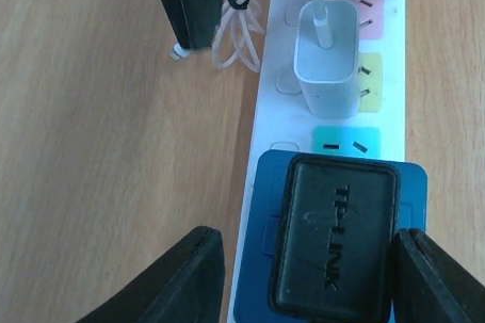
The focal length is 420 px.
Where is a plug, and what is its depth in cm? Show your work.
Location: (332, 277)
Opposite edges: (275, 254), (387, 263)
Apparent size = sqrt((387 - 275)^2 + (263 - 254)^2) = 112 px
Physical size ≈ 2.4 cm
Distance from the camera = focal length * physical size / apparent size = 420 * 2.4 / 112 = 9.0 cm
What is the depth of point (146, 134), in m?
0.260
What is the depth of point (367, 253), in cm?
8.8
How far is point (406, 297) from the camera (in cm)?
8.5
